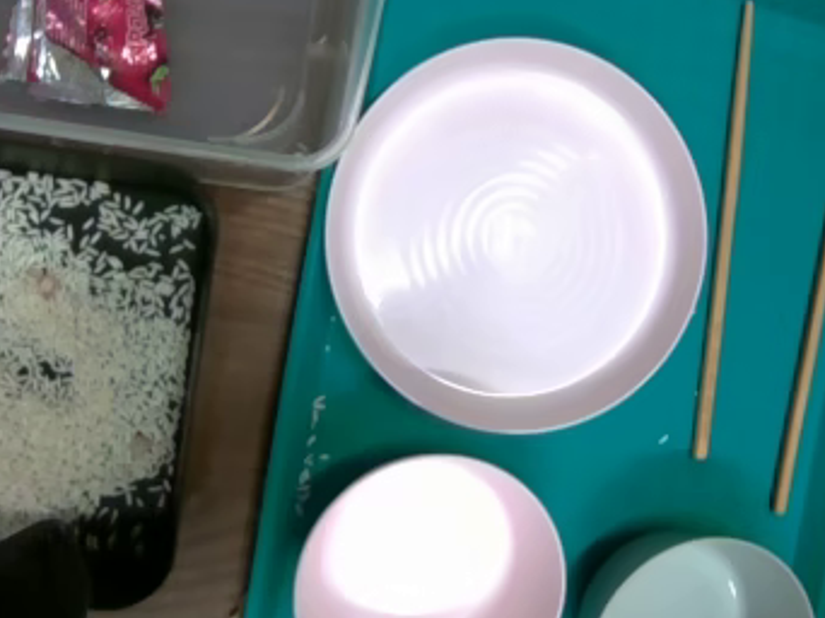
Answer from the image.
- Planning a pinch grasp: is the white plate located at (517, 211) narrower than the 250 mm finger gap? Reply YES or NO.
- YES.
